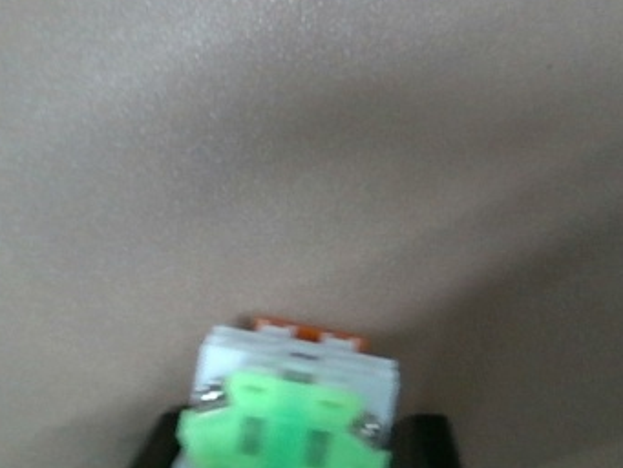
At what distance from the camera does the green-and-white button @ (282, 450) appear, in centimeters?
The green-and-white button @ (282, 450) sits about 13.5 centimeters away.
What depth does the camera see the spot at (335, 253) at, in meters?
0.148 meters or so.
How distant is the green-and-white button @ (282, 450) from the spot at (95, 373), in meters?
Just about 0.049 meters.
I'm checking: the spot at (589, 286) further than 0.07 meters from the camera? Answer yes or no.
Yes
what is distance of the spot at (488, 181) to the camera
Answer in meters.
0.141 meters from the camera.
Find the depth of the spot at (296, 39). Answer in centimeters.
13.8 centimeters from the camera.
